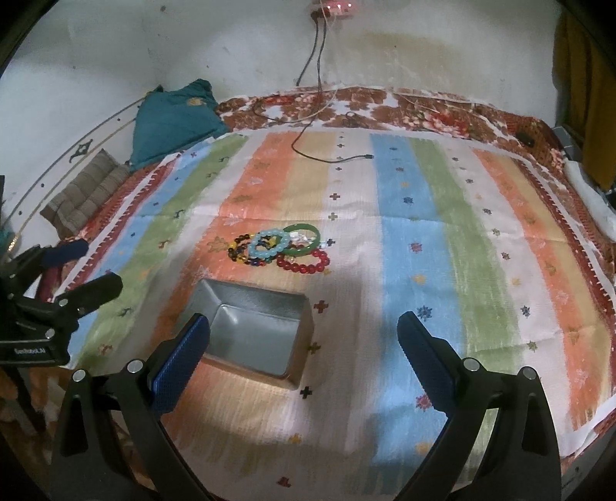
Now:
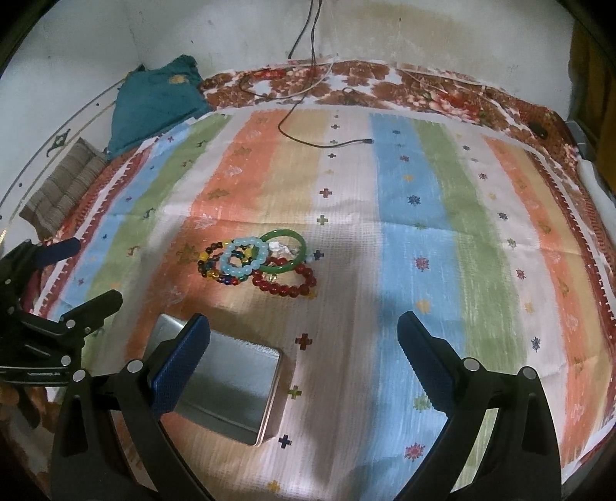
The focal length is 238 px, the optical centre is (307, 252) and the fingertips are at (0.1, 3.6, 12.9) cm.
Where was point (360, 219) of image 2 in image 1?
[364, 214]
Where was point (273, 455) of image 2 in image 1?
[294, 407]
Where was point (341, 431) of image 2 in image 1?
[357, 380]
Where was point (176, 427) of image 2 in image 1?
[201, 389]
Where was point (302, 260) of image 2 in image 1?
[318, 246]
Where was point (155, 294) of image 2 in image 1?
[188, 275]
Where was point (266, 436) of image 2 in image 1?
[289, 388]
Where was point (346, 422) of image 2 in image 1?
[361, 372]
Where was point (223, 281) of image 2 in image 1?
[251, 262]
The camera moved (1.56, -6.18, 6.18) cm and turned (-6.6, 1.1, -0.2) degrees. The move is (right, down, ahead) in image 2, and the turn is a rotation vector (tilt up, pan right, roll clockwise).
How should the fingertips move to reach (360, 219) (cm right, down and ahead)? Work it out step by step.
Same point in image 1: (364, 214)
Lens distortion: small
Corrected for the turn = (364, 214) rotated by (6.6, -1.1, 0.2) degrees = (361, 186)
Disparity in y = 186 - 219 = -33 px
Pixels from centre = 186 - 252 = -66 px
Depth = (focal length × move down - pixels from centre × move ahead) / disparity = (238 × (-6.18) - (-66) × 6.18) / (-33) = (-1470.84 - (-407.88)) / (-33) = -1062.96 / (-33) = 32.2 cm
Right of the camera ≈ 7.4 cm
Down from the camera ≈ -4.5 cm
Offset = (right, down, depth) - fingertips = (7.4, -4.5, 32.2) - (0.1, 3.6, 12.9) = (7.3, -8.1, 19.3) cm
Is that point where the fingertips would close? no
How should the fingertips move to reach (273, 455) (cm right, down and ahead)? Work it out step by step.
Same point in image 1: (294, 407)
Lens distortion: too large to triangulate
Depth ≈ 17.1 cm
Right of the camera ≈ -3.4 cm
Down from the camera ≈ 20.4 cm
Offset = (right, down, depth) - fingertips = (-3.4, 20.4, 17.1) - (0.1, 3.6, 12.9) = (-3.5, 16.8, 4.2) cm
Is that point where the fingertips would close? no
